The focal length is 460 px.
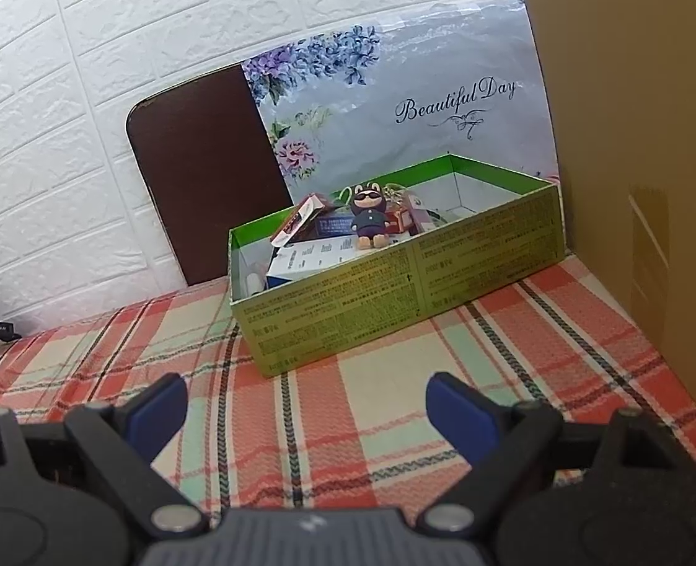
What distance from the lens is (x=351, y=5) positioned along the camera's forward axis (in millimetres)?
499

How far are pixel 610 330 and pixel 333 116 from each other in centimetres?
39.0

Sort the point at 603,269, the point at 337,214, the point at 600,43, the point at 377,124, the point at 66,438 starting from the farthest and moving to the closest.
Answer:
the point at 377,124 > the point at 337,214 > the point at 603,269 > the point at 600,43 > the point at 66,438

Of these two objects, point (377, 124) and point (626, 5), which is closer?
point (626, 5)

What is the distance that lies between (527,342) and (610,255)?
0.090 metres

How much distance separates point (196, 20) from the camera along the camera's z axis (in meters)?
0.481

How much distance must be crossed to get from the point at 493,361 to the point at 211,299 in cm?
33.5

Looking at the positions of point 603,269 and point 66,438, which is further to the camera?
point 603,269

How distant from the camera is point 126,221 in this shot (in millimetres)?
564

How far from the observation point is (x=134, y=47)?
1.575ft

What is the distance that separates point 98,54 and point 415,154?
42.8cm

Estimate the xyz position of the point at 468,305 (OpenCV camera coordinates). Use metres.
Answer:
(0.096, 0.018, 0.360)

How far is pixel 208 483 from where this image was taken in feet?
0.834

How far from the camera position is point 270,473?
0.802ft

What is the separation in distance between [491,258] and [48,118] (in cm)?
56.6

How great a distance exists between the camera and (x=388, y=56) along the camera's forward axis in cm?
50.6

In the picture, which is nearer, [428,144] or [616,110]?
[616,110]

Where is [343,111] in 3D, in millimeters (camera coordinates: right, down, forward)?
(-3, -203, 524)

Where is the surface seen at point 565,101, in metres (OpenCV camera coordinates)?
(0.167, -0.135, 0.303)

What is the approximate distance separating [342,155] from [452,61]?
18.5cm

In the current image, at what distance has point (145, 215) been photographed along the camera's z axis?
56.5 cm

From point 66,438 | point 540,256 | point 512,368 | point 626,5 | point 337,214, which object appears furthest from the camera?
point 337,214

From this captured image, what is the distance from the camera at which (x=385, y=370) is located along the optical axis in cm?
31.7
